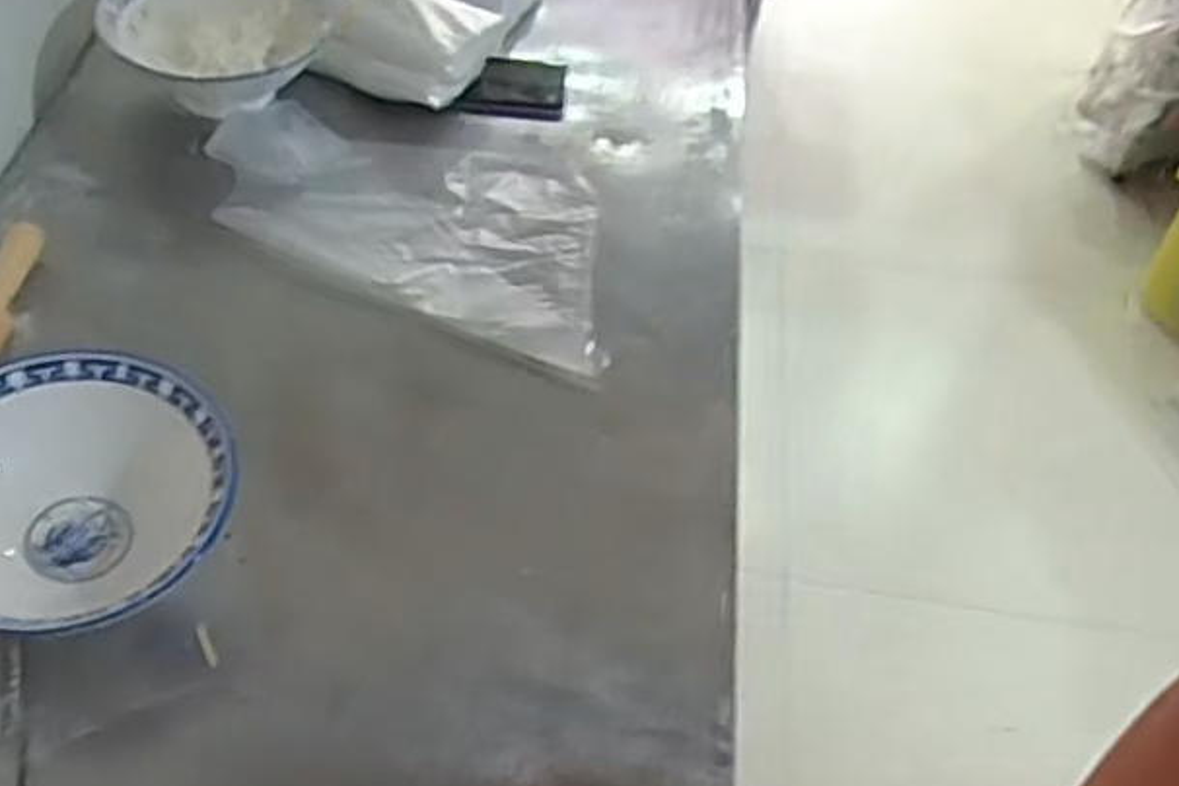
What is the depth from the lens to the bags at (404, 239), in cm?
87.2
